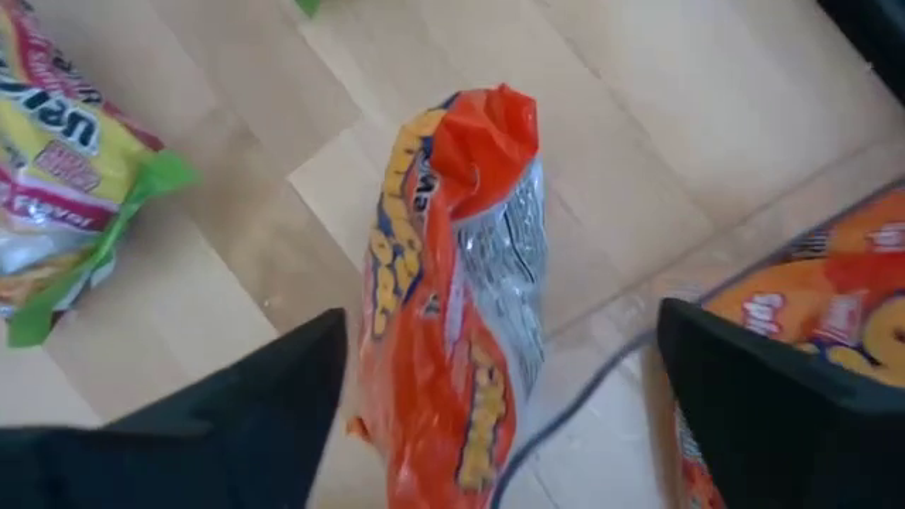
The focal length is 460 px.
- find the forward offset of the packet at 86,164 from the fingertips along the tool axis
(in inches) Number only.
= 2.7
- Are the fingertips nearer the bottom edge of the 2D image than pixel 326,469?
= no
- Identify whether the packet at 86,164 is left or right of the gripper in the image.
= left
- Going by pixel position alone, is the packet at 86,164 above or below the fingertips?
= above
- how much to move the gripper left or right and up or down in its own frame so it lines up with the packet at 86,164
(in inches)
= left 5.6 and up 1.1
